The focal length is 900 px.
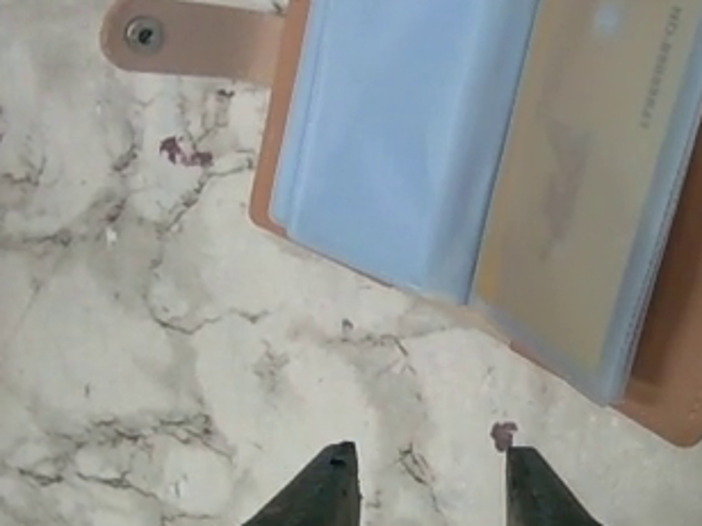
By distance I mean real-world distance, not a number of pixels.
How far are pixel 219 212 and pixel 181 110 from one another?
0.037 metres

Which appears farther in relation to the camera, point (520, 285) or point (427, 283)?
point (427, 283)

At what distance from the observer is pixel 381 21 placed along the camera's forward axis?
24.4 centimetres

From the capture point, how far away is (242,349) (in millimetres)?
306

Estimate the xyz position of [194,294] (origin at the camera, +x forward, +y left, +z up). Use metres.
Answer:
(0.318, 0.053, -0.012)

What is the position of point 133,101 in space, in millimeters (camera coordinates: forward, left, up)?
(327, 74, 55)

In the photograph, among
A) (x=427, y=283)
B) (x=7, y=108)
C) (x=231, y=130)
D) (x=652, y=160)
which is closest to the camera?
(x=652, y=160)

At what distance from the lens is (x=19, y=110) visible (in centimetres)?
36.8

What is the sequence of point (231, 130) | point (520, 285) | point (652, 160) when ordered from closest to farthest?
1. point (652, 160)
2. point (520, 285)
3. point (231, 130)

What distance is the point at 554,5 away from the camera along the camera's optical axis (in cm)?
21.3

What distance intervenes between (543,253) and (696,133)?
0.164 ft

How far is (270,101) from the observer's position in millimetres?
281

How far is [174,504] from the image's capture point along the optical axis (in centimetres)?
33.6

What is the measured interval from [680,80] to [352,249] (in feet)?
0.359

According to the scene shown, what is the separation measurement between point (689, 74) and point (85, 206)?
0.242 metres

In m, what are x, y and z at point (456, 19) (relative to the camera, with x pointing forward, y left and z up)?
(0.229, -0.027, 0.061)

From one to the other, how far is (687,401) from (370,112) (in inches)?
4.56

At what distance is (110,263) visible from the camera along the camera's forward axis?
34.4 cm

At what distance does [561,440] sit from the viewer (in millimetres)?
234

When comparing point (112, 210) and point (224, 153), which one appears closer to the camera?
point (224, 153)

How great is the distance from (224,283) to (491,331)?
103 millimetres

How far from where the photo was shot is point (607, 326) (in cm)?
19.0

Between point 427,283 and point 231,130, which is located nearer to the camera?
point 427,283
